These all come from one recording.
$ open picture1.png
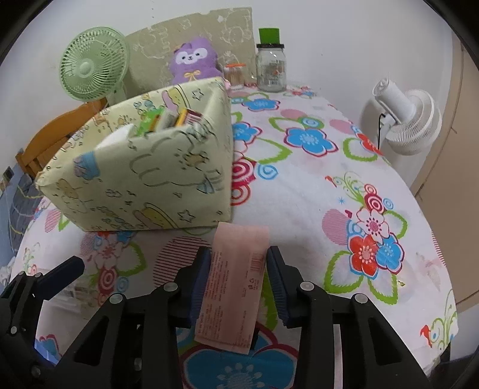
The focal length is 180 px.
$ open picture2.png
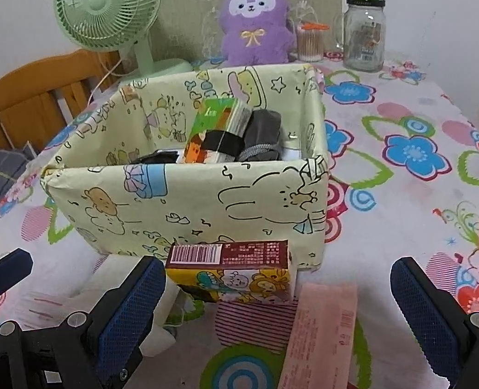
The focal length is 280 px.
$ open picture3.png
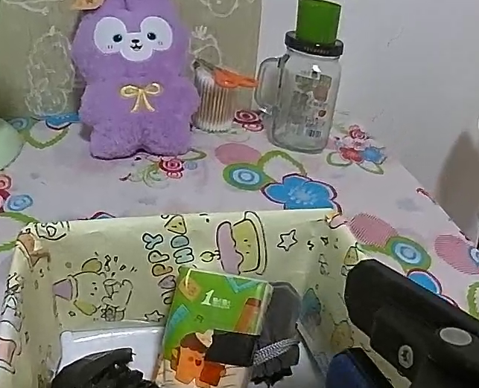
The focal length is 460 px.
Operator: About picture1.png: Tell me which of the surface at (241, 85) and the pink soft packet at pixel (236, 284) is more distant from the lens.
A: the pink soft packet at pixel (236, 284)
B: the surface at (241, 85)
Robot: B
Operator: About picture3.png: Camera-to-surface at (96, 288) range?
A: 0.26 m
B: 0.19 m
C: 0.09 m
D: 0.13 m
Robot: A
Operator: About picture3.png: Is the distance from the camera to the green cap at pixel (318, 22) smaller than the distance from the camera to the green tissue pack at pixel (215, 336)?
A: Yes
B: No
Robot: B
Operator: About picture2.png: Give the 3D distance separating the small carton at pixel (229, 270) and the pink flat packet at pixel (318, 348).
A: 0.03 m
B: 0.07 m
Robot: B
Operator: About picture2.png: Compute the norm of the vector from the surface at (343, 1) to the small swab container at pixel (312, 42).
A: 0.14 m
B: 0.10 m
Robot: A
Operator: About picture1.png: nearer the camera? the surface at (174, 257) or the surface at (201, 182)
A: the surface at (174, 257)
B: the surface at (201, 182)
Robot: B
